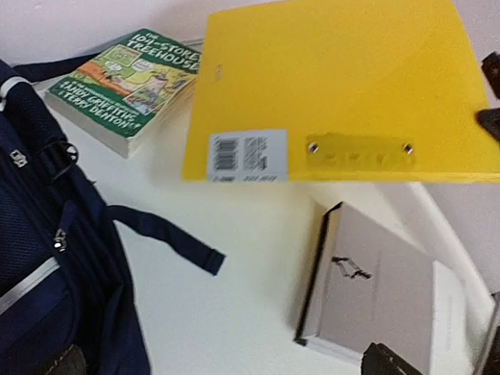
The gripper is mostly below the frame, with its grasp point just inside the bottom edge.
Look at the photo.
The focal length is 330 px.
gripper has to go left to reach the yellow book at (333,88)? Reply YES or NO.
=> NO
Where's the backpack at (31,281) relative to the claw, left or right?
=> left
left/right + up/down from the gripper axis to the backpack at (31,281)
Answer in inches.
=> left by 5.4 in and down by 1.9 in
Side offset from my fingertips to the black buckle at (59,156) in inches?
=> left by 5.6 in
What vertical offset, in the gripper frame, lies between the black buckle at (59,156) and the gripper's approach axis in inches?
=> up by 0.5 in
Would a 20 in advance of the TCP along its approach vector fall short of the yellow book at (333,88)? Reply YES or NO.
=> NO
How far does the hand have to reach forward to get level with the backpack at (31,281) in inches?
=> approx. 3.5 in
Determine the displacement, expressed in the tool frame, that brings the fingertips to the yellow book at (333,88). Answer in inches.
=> right by 3.9 in, up by 2.3 in and forward by 9.6 in
